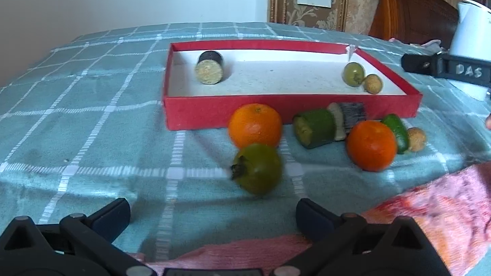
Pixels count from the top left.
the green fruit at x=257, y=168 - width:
0.033 metres
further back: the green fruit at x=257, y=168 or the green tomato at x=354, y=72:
the green tomato
